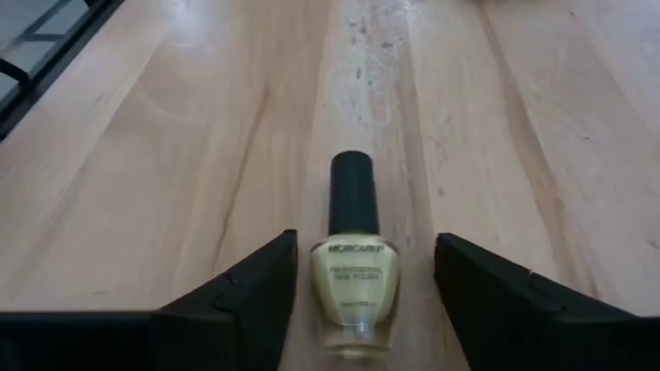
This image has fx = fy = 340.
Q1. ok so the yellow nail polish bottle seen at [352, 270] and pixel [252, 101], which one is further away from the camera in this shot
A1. pixel [252, 101]

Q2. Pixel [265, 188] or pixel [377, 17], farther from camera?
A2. pixel [377, 17]

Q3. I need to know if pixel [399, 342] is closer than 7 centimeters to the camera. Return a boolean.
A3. false

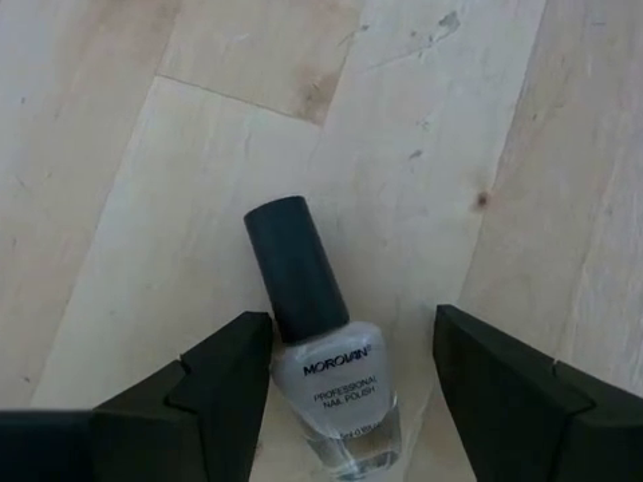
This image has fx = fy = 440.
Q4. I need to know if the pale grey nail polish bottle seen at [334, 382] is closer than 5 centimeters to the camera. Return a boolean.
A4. false

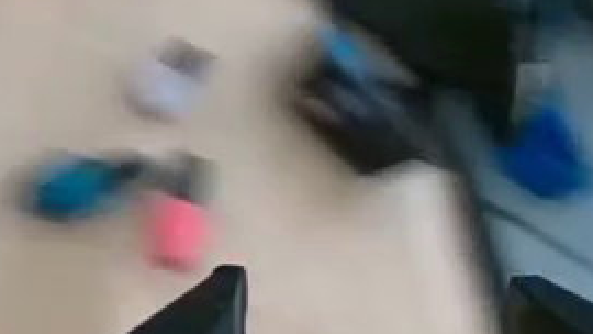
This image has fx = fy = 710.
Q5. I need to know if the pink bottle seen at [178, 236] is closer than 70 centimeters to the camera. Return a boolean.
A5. true

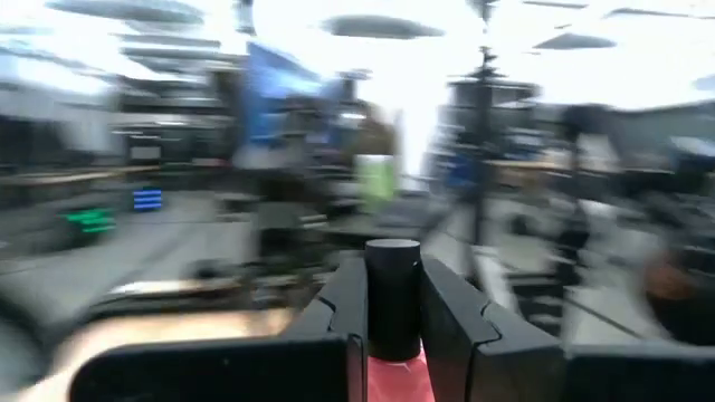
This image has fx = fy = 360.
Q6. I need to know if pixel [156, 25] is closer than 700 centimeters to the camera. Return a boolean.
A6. true

